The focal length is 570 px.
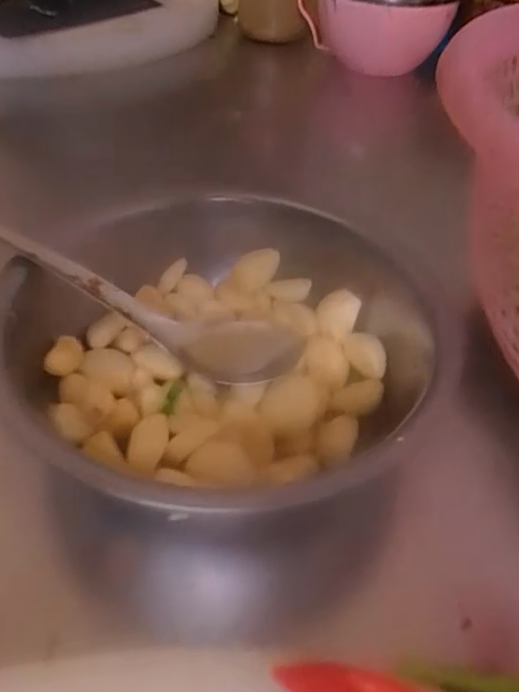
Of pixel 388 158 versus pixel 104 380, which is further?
pixel 388 158

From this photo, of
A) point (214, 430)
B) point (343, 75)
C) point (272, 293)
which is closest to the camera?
point (214, 430)

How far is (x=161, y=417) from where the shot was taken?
23.1cm

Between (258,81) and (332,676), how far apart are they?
0.66m

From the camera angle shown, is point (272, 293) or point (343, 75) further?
point (343, 75)

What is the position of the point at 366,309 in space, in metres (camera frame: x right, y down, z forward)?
(0.052, -0.018, 0.273)

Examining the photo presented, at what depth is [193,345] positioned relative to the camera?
0.860ft

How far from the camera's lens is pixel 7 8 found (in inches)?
22.92

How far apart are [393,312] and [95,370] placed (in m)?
0.14

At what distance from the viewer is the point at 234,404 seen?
0.788 feet

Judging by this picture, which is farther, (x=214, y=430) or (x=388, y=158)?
(x=388, y=158)

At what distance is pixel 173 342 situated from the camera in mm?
262

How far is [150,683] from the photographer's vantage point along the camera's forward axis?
0.515ft

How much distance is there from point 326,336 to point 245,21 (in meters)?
0.67

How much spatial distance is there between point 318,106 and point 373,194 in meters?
0.13

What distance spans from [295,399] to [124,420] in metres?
0.07

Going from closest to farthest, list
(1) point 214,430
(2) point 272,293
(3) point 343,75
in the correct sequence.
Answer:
(1) point 214,430, (2) point 272,293, (3) point 343,75

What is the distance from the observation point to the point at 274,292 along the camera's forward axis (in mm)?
299

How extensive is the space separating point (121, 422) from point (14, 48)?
486 millimetres

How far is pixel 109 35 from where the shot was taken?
0.57 m

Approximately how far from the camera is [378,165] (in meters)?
0.67

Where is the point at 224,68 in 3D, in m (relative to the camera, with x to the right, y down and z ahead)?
(-0.044, -0.353, 0.700)

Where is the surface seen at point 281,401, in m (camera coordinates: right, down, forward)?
(0.010, 0.024, 0.248)
